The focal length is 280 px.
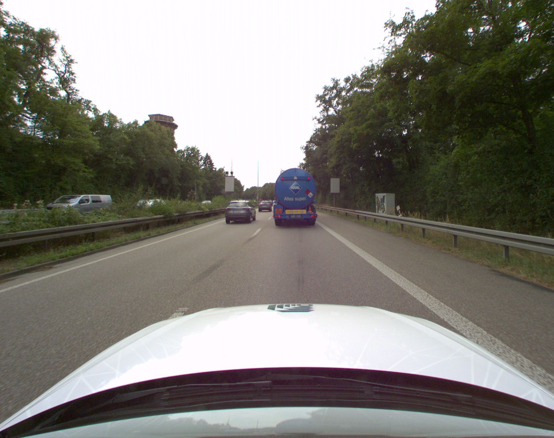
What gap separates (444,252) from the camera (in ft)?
24.9

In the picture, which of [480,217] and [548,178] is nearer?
[548,178]

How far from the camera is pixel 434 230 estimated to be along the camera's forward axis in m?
10.9

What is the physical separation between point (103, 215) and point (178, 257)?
673cm

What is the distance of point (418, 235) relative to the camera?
10653mm

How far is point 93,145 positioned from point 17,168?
20.6 ft

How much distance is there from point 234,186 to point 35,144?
67.7 ft

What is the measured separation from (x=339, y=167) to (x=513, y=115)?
55.1 ft

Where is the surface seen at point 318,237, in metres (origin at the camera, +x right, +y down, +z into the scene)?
(1.70, 0.71, 11.25)

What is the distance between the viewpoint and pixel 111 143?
37.0 m

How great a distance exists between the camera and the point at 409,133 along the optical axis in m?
18.7

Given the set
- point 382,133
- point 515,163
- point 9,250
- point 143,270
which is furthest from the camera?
point 382,133

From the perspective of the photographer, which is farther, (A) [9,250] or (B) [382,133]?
(B) [382,133]

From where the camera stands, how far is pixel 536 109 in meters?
8.90

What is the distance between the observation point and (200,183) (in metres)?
69.7

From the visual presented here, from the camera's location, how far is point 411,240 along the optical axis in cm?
958

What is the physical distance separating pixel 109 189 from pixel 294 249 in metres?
39.1

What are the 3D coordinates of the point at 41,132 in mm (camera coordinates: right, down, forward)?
(-22692, -8310, 27138)

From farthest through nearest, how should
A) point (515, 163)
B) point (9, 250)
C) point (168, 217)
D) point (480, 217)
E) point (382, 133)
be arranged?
point (382, 133)
point (168, 217)
point (480, 217)
point (515, 163)
point (9, 250)

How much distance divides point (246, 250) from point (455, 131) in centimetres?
1005

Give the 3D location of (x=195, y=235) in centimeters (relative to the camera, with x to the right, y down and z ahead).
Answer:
(-360, 72, 1263)

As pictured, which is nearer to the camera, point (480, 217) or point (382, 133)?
point (480, 217)

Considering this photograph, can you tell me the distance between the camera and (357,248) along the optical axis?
333 inches
